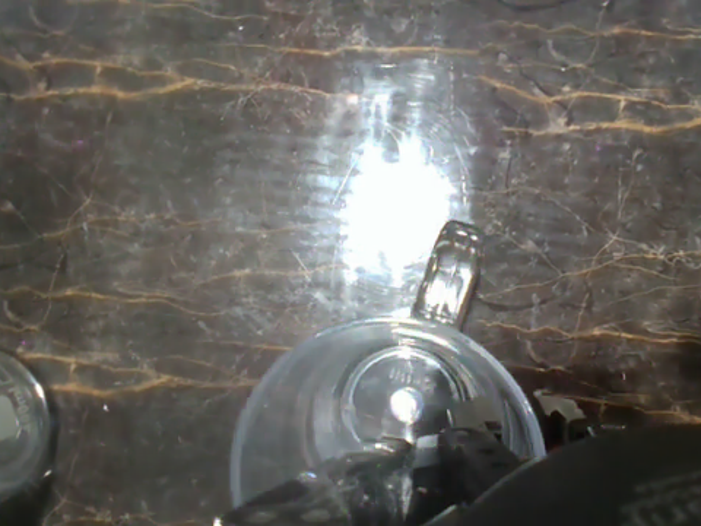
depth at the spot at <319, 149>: 32.9 centimetres
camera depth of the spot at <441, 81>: 32.4 centimetres
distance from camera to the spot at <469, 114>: 32.2 centimetres
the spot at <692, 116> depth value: 31.1 centimetres
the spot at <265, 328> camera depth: 32.9 centimetres
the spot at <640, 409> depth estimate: 30.9 centimetres
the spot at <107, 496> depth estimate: 33.4 centimetres
